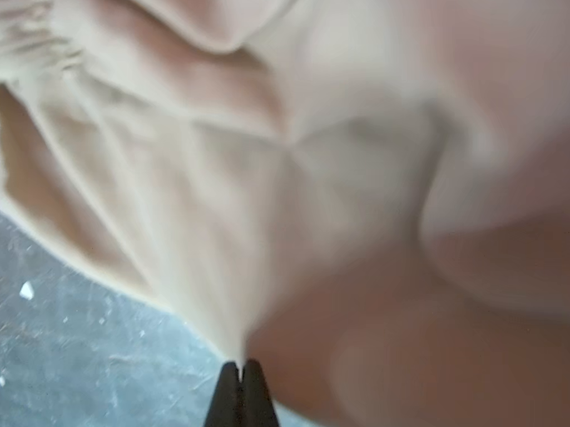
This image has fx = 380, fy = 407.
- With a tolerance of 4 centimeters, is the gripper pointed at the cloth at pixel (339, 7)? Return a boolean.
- false
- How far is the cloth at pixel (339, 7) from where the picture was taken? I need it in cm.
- 9.2 centimeters
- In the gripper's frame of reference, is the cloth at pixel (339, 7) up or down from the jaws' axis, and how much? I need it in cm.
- up 8.0 centimeters
